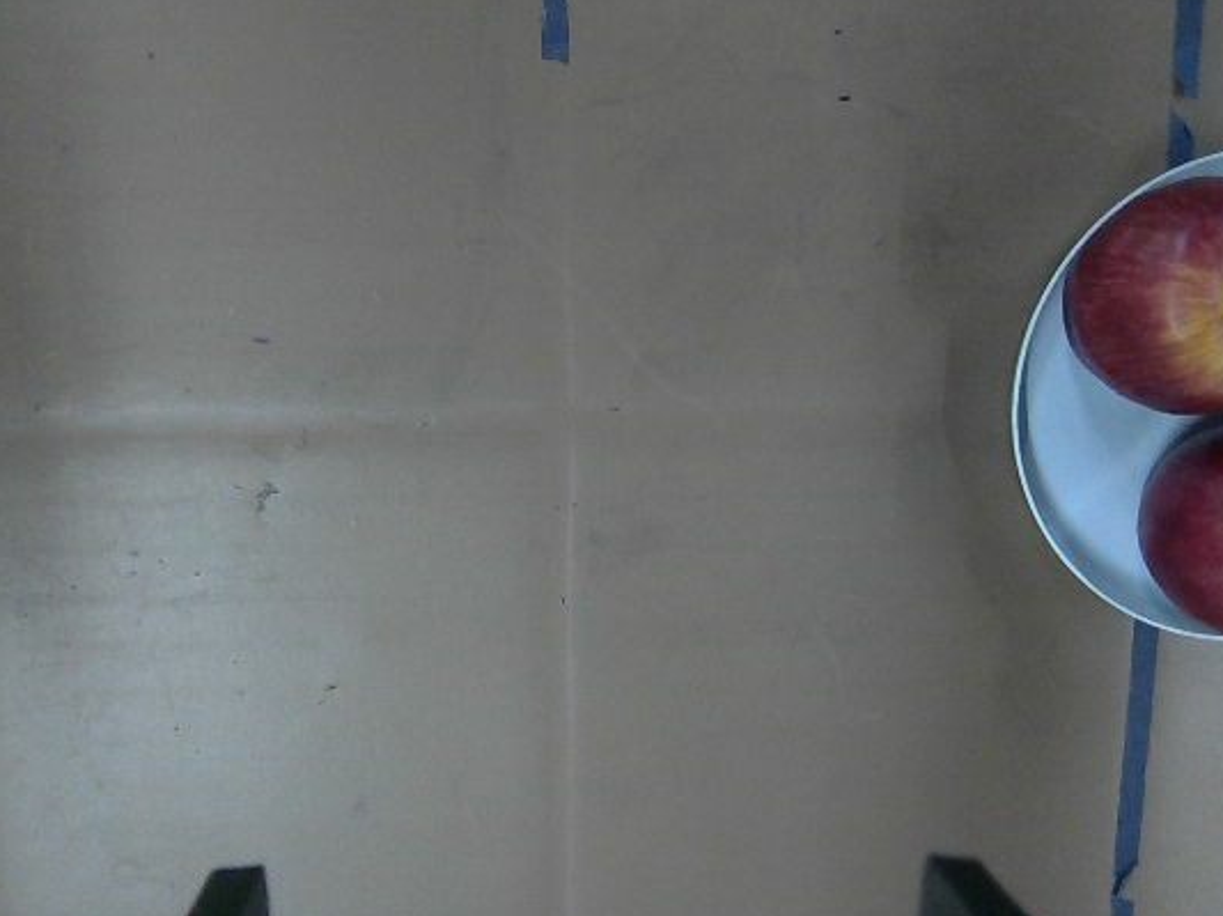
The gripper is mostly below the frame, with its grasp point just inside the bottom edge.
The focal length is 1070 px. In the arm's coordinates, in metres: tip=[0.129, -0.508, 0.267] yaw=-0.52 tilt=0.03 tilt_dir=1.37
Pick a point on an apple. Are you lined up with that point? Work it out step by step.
Apple: at (1150, 297)
Where the gripper would land: (551, 597)
Offset right in the image ~ 0.192 m
Offset up in the image ~ 0.107 m
Image right, in the arm's axes = (cos(yaw), sin(yaw)) = (cos(-0.52), sin(-0.52)) = (0.868, -0.497)
Image up, in the arm's axes = (-sin(yaw), cos(yaw)) = (0.497, 0.868)
Move = offset right * image right + offset up * image up = 0.192 * (0.868, -0.497) + 0.107 * (0.497, 0.868) = (0.220, -0.003) m
Goal = tip + move = (0.129, -0.508) + (0.220, -0.003) = (0.349, -0.511) m
Length of the move = sqrt(0.220**2 + (-0.003)**2) = 0.220 m
Lined up (within 0.02 m)? 0.220 >= 0.02, so no
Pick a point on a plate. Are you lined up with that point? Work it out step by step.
Plate: at (1088, 446)
Where the gripper would land: (551, 597)
Offset right in the image ~ 0.206 m
Offset up in the image ~ 0.057 m
Image right, in the arm's axes = (cos(yaw), sin(yaw)) = (cos(-0.52), sin(-0.52)) = (0.868, -0.497)
Image up, in the arm's axes = (-sin(yaw), cos(yaw)) = (0.497, 0.868)
Move = offset right * image right + offset up * image up = 0.206 * (0.868, -0.497) + 0.057 * (0.497, 0.868) = (0.207, -0.053) m
Goal = tip + move = (0.129, -0.508) + (0.207, -0.053) = (0.336, -0.561) m
Length of the move = sqrt(0.207**2 + (-0.053)**2) = 0.214 m
Lined up (within 0.02 m)? 0.214 >= 0.02, so no
